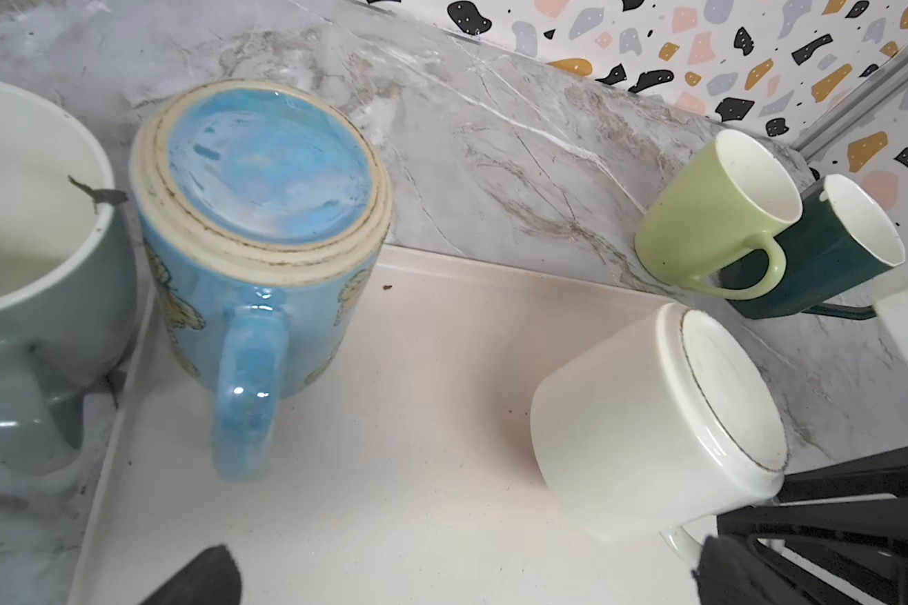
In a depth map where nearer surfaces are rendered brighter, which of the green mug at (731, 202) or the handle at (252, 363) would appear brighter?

the handle

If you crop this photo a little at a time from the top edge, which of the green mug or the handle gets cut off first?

the green mug

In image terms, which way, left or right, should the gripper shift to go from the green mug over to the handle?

left

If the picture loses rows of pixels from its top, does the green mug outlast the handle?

no

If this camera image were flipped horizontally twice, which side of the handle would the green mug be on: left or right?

right

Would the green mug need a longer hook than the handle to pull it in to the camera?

yes

